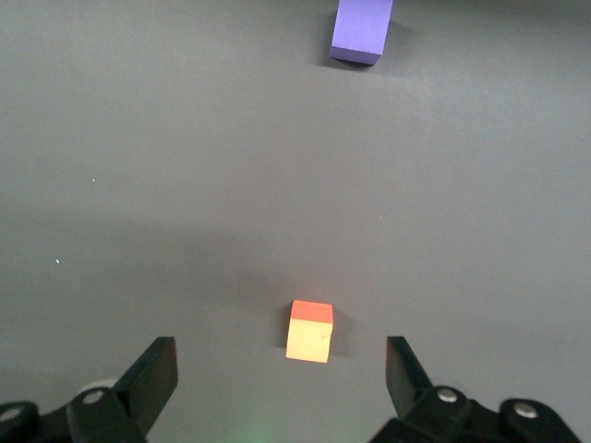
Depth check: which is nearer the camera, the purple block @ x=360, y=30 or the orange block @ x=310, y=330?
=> purple block
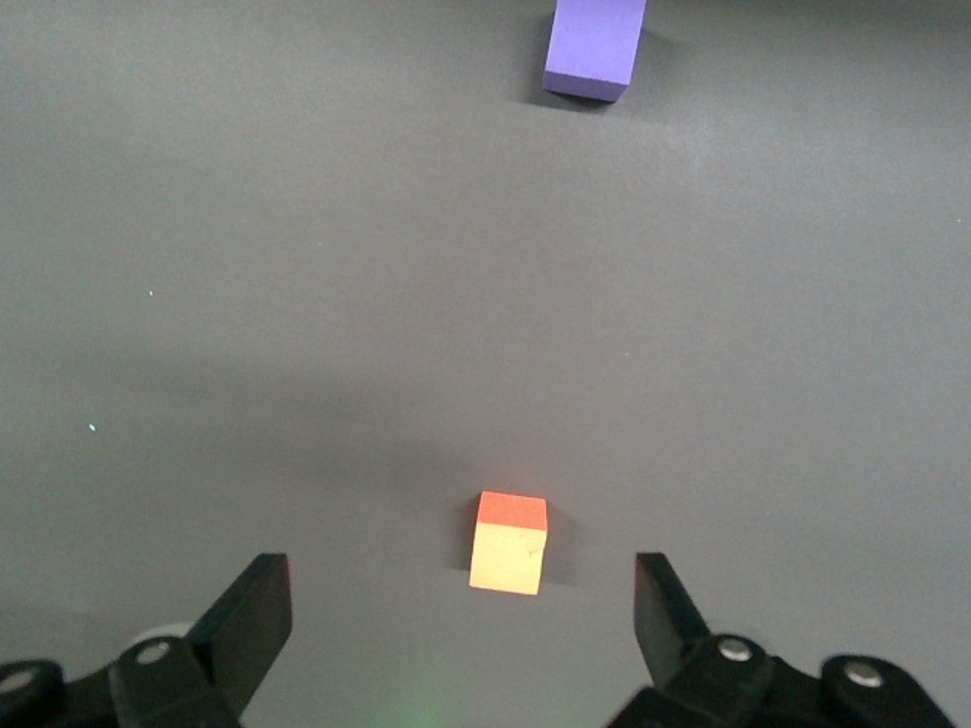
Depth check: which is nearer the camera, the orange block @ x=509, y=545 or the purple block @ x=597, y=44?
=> purple block
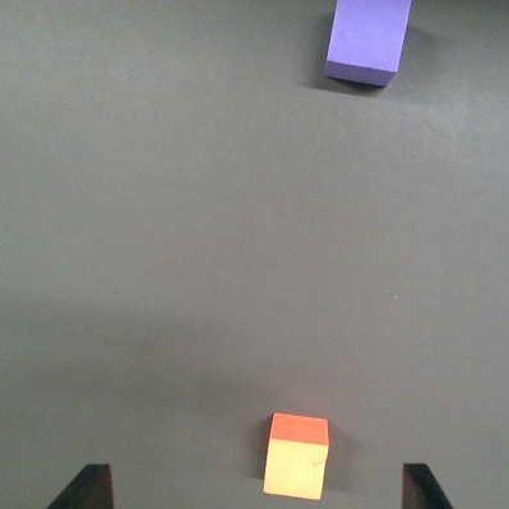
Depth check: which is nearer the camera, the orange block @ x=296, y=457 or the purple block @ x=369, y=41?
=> purple block
